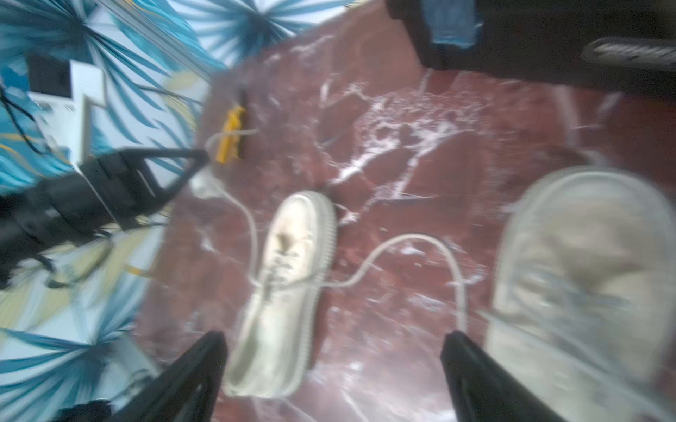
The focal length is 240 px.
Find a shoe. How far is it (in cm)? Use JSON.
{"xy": [266, 365], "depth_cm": 26.9}
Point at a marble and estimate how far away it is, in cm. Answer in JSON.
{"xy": [423, 148], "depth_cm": 30.1}
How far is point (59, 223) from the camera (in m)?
0.21
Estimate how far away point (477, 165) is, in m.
0.26
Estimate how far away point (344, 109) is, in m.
0.39
